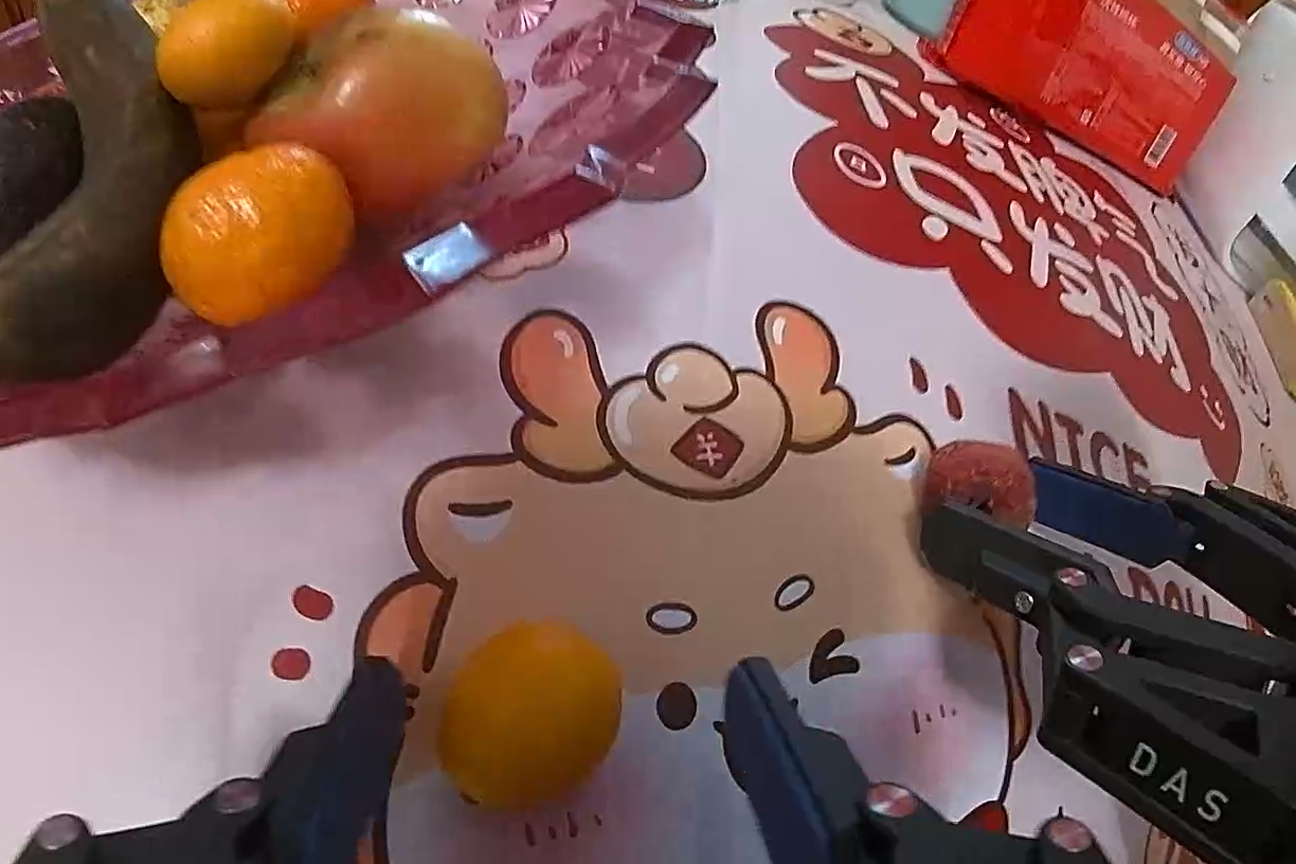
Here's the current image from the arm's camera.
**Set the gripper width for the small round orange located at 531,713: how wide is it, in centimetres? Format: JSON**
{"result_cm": 3.1}

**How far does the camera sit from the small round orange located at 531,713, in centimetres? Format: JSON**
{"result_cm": 10.7}

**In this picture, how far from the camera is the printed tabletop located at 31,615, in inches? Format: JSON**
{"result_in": 4.9}

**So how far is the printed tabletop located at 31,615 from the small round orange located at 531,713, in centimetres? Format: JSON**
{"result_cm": 13.0}

